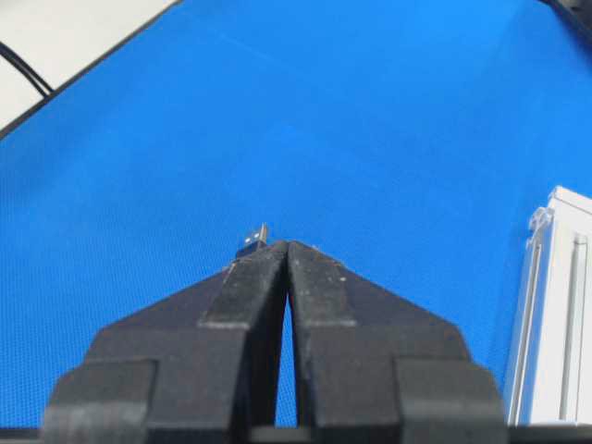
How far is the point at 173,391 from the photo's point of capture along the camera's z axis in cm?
7.8

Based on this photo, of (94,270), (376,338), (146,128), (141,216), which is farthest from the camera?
(146,128)

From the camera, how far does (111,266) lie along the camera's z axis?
0.875 ft

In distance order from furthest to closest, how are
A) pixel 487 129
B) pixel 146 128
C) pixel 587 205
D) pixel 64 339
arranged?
pixel 487 129, pixel 587 205, pixel 146 128, pixel 64 339

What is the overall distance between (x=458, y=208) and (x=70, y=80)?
0.761ft

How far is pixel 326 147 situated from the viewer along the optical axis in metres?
0.35

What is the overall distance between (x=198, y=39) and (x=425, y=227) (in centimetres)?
19.4

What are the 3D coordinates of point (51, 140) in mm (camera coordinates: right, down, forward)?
(-124, -46, 308)

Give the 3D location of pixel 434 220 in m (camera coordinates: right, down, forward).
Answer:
(0.078, -0.005, 0.329)

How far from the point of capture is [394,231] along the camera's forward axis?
317 millimetres

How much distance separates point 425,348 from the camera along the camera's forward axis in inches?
3.35

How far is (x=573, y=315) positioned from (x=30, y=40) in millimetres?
334

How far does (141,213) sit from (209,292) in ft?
0.62

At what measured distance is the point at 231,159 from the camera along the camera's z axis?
327 mm

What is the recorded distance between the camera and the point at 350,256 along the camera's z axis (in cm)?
30.0

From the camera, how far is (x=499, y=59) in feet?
1.51

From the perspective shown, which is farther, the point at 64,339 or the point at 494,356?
the point at 494,356

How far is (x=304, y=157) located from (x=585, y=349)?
172 mm

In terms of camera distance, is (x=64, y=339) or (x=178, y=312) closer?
(x=178, y=312)

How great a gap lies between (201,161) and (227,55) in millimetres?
102

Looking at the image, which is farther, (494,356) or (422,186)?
(422,186)

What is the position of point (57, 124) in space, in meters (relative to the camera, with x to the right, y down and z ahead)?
(-0.123, -0.056, 0.317)

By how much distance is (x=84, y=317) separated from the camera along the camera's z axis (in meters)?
0.25
